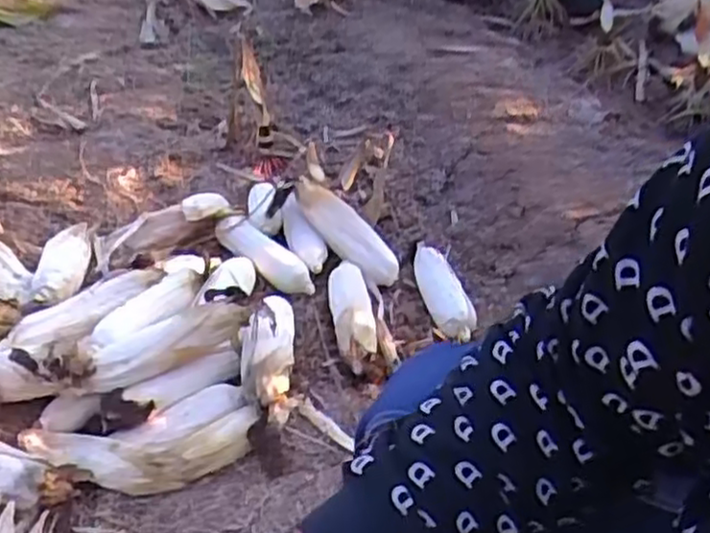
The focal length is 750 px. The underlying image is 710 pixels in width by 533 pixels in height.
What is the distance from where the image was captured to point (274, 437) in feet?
3.304

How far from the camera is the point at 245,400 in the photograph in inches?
40.59

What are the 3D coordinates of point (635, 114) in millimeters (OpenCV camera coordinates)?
(588, -318, 1573)

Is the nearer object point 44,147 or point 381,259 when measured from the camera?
point 381,259

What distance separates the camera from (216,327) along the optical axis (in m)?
1.030

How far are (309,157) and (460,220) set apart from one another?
300 mm

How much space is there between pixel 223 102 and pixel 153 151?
35.5 cm

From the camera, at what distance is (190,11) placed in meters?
2.384

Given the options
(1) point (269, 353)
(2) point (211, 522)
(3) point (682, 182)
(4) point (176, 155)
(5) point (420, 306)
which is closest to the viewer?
(3) point (682, 182)

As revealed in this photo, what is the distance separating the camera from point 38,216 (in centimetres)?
143.4

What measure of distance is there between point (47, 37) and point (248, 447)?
1580 mm

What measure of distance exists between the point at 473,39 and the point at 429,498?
1.752 metres

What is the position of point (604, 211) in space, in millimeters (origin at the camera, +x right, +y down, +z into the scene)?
(416, -92, 1251)

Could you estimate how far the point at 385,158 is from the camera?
154.1 cm

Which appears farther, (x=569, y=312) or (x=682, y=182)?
(x=569, y=312)

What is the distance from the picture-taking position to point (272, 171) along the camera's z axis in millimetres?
1558

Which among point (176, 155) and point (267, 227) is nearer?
point (267, 227)

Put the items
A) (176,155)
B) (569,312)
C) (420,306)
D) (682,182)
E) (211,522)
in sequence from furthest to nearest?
1. (176,155)
2. (420,306)
3. (211,522)
4. (569,312)
5. (682,182)

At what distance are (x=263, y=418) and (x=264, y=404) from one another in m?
0.021

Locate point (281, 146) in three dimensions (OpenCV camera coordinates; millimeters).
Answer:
(-162, -266, 1658)

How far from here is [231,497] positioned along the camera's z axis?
957 mm

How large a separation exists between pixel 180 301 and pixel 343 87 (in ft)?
2.888

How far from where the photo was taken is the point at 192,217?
4.208 feet
